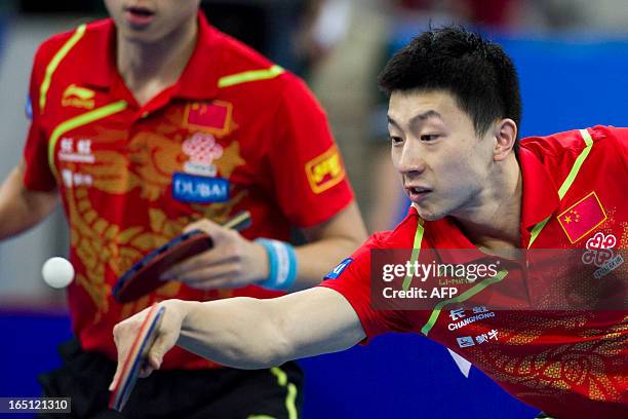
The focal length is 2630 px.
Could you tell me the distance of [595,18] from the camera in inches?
685

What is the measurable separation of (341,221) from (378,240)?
1296mm

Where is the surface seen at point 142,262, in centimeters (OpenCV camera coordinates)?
(-47, 14, 714)

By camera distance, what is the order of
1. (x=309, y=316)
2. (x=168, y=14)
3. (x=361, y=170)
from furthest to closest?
(x=361, y=170) → (x=168, y=14) → (x=309, y=316)

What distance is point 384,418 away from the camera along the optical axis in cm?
875

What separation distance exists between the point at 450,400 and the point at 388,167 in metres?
2.89

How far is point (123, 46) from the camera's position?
8234mm

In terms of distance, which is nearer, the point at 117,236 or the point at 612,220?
the point at 612,220

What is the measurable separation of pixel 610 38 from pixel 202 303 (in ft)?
18.2

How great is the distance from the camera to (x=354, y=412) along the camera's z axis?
8820 mm

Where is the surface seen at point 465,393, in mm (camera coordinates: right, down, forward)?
(484, 589, 8430)

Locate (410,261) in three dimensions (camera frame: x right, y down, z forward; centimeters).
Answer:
(25, 13, 669)

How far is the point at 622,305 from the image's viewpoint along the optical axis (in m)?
6.70

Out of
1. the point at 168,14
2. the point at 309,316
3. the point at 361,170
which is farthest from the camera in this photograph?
the point at 361,170

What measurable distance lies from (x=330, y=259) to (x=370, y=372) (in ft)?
3.43

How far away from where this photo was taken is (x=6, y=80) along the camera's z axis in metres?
13.5

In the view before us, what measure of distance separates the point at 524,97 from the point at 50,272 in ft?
11.9

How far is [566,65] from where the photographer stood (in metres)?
10.9

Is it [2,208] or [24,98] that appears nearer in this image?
[2,208]

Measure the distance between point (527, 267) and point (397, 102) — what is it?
0.57 meters

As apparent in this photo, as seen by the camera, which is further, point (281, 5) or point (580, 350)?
point (281, 5)

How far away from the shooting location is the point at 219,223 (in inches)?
311

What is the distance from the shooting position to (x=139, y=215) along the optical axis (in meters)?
7.88
